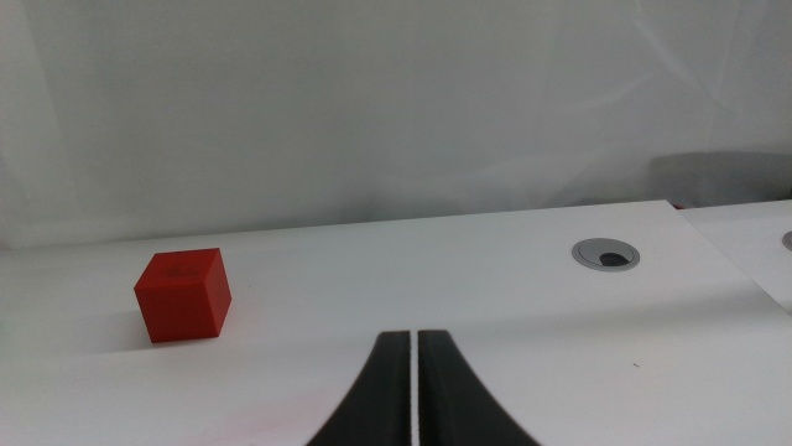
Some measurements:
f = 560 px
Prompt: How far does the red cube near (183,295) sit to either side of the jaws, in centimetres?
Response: 16.2 cm left

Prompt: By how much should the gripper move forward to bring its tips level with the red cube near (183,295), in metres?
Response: 0.263 m

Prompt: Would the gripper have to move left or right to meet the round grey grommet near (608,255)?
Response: right

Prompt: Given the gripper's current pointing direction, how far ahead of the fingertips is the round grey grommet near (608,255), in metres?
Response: 0.356 m

